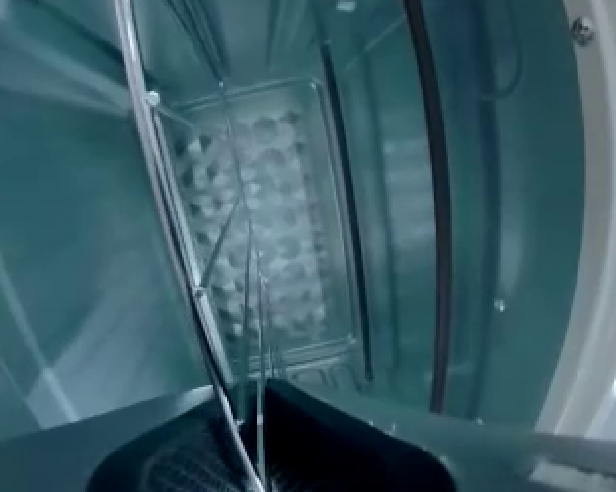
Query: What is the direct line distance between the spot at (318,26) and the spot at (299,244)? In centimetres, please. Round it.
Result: around 20 centimetres
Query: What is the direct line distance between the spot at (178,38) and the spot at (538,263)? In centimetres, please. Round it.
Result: around 19 centimetres
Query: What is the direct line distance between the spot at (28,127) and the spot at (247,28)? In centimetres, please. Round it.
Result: around 12 centimetres
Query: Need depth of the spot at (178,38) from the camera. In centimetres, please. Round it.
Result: around 12 centimetres
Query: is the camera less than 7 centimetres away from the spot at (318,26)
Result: no
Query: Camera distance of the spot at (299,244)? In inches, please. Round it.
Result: around 12 inches
